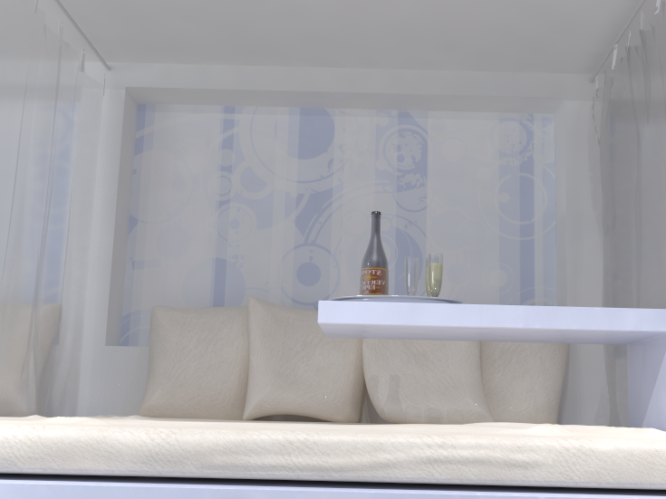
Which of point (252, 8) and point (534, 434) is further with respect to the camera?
point (252, 8)

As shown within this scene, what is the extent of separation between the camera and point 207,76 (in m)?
3.75

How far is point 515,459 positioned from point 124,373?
2410 millimetres

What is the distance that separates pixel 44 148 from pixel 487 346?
1923 millimetres

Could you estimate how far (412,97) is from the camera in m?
3.72

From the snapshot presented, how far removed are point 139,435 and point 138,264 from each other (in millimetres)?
2405

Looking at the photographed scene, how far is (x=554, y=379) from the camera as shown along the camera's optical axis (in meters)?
3.26

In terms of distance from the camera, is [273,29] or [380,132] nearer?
[273,29]

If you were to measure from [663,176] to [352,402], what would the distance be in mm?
1486

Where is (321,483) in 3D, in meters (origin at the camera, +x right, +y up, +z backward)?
(-0.02, -0.45, -1.53)

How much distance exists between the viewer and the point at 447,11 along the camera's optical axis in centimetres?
317

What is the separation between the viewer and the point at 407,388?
10.4ft

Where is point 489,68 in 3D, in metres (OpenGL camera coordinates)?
(0.71, 0.82, -3.65)

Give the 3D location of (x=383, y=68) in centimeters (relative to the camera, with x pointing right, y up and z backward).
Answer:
(23, 83, -371)

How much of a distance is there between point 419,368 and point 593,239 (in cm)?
100

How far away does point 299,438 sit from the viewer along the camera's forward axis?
1.45 metres

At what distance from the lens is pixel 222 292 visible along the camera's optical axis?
374 centimetres

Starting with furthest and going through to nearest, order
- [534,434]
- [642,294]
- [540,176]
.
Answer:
[540,176] > [642,294] > [534,434]

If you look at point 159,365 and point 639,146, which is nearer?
point 639,146

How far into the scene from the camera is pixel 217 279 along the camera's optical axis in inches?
148

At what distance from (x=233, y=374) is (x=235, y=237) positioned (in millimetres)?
750

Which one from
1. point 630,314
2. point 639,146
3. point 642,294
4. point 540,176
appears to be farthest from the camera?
point 540,176

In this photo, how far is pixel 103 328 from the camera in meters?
3.53
